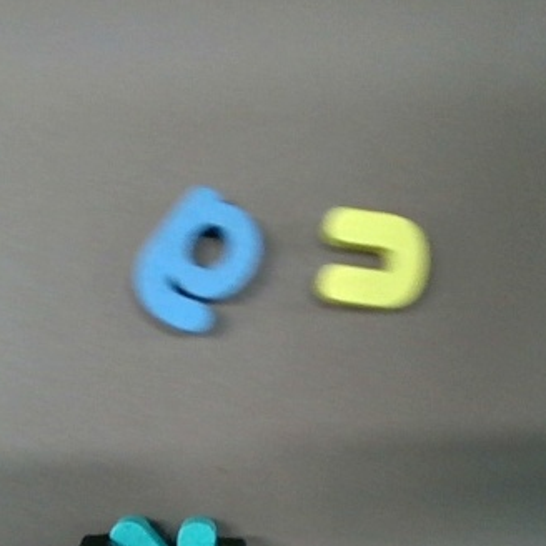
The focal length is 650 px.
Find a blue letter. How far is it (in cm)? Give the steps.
Pixel: (177, 287)
Edge pixels: (155, 315), (239, 208)
Size in the image = √((239 − 155)² + (315 − 208)²) = 136 px
Real size ≈ 3.3 cm
Distance from the camera = focal length × real size ÷ size in the image = 650 × 3.3 ÷ 136 = 15.8 cm
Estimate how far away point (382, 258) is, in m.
0.165
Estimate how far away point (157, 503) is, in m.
0.161
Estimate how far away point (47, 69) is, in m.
0.167
